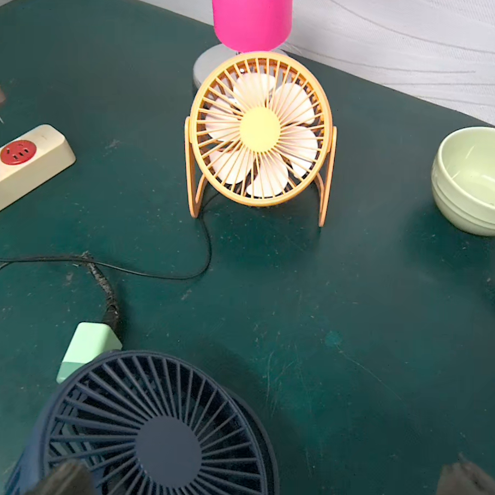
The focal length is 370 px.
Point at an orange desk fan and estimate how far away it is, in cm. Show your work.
Location: (259, 127)
Edge pixels: (185, 131), (336, 142)
Apparent size = √((336 − 185)² + (142 − 131)²) = 151 px
Real size ≈ 14.1 cm
Depth = focal length × real size / apparent size = 370 × 14.1 / 151 = 34.5 cm
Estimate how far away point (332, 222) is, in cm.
41.1
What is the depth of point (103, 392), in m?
0.204
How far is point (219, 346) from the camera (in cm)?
32.9
